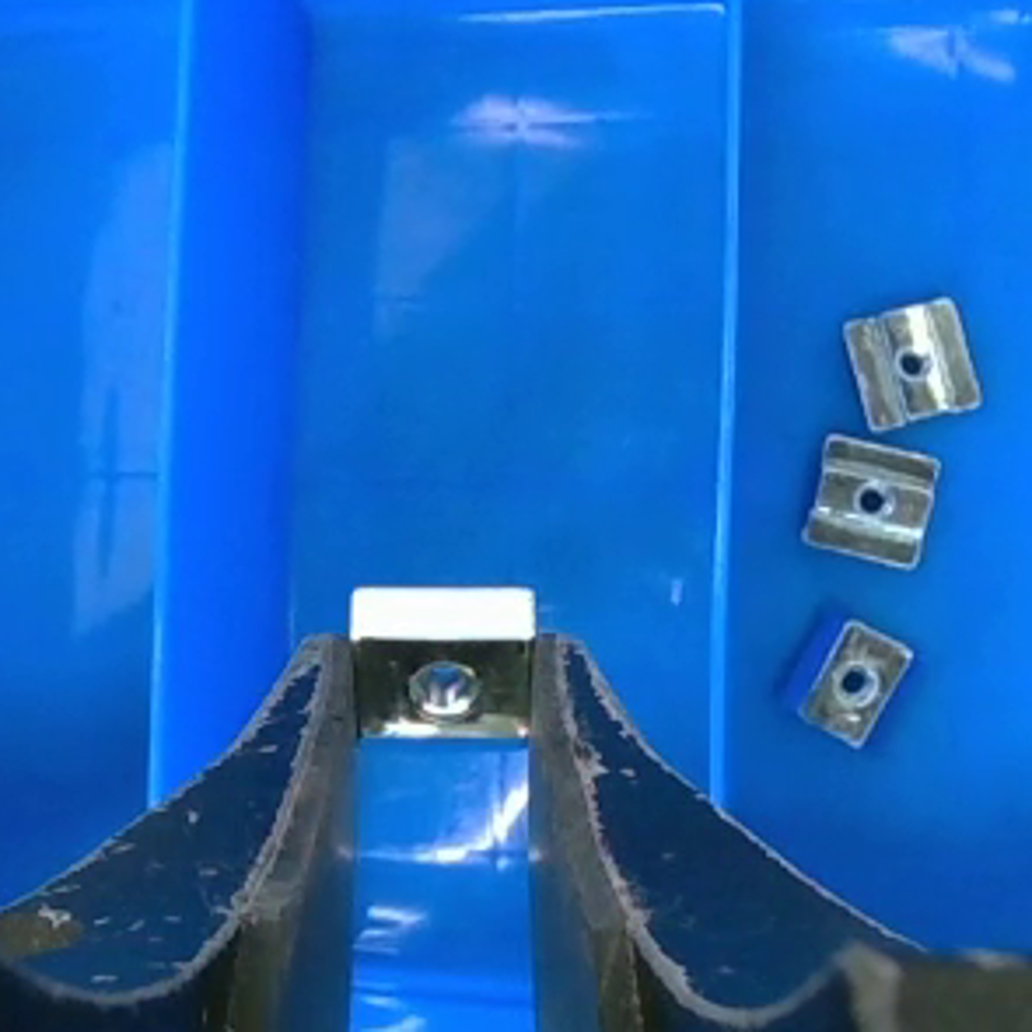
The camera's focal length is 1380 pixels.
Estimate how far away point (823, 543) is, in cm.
23.8
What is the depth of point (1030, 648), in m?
0.234
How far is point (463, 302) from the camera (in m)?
0.255
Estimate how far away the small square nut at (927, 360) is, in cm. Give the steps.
Actual size ~ 1.9 cm
Edge pixels: (855, 380), (966, 350)
Apparent size = sqrt((966 - 855)**2 + (380 - 350)**2) = 115 px
Distance = focal length * actual size / apparent size = 1380 * 1.9 / 115 = 22.8 cm
